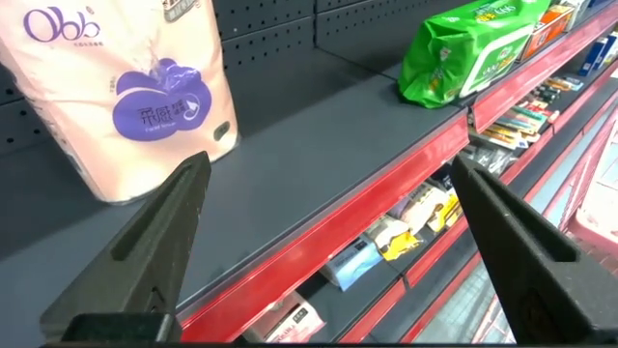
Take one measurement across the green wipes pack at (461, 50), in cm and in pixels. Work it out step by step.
Actual size ≈ 18.7 cm
Opposite edges: (399, 76), (539, 20)
Size in pixels = √((539 - 399)² + (76 - 20)²) = 151 px
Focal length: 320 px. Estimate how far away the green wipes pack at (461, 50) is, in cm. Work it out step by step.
Depth = focal length · actual size / size in pixels = 320 · 18.7 / 151 = 39.6 cm
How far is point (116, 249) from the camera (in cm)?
8.2
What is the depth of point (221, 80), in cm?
30.8
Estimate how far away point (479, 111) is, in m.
0.431
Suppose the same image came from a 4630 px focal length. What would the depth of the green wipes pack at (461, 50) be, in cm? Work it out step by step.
Depth = focal length · actual size / size in pixels = 4630 · 18.7 / 151 = 573.4 cm
